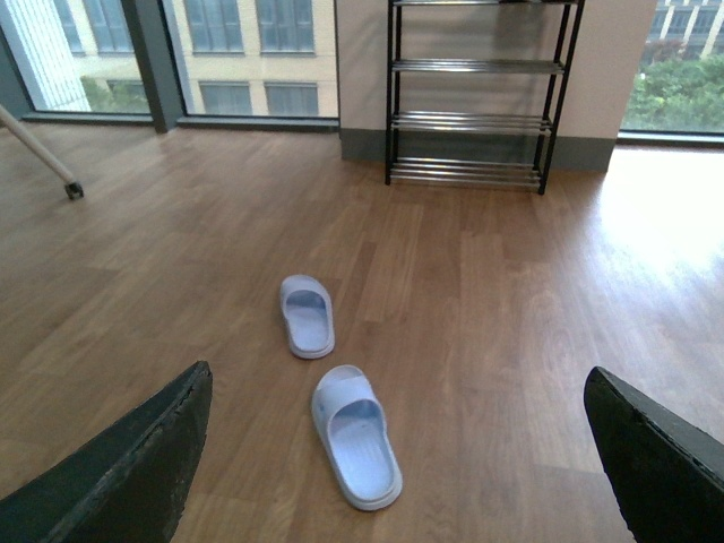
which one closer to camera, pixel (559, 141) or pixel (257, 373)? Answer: Pixel (257, 373)
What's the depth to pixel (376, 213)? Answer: 4.6 ft
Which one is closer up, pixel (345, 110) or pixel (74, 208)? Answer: Pixel (74, 208)
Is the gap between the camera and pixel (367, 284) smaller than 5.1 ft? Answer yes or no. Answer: Yes
